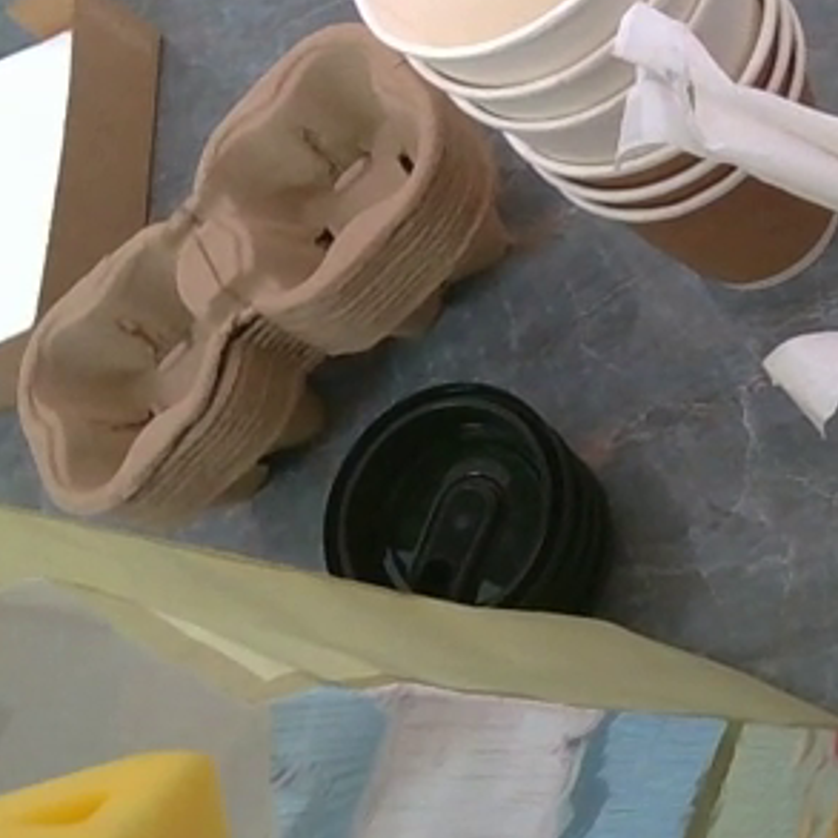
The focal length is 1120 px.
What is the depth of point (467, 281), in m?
0.469
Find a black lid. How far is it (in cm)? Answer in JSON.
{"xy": [464, 501], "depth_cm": 38.5}
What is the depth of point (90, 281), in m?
0.453
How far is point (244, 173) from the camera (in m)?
0.444
